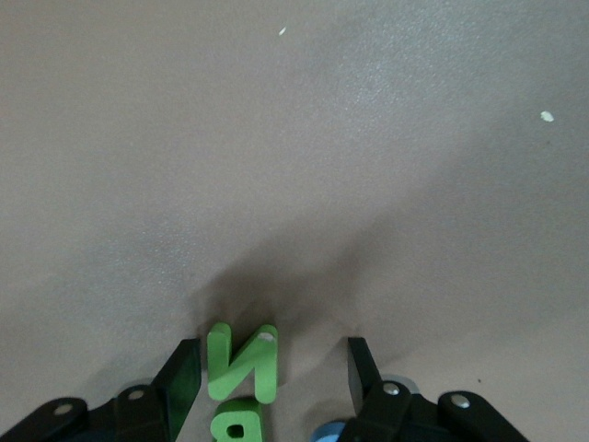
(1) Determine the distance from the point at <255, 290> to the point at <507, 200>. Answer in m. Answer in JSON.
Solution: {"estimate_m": 0.11}
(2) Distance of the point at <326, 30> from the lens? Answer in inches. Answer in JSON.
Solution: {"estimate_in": 5}
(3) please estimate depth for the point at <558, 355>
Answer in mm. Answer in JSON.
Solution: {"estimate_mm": 151}
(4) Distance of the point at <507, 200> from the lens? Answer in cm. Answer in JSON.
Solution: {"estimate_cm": 14}
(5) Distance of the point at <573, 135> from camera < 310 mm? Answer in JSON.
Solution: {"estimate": true}
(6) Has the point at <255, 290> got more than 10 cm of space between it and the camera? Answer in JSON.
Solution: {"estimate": true}
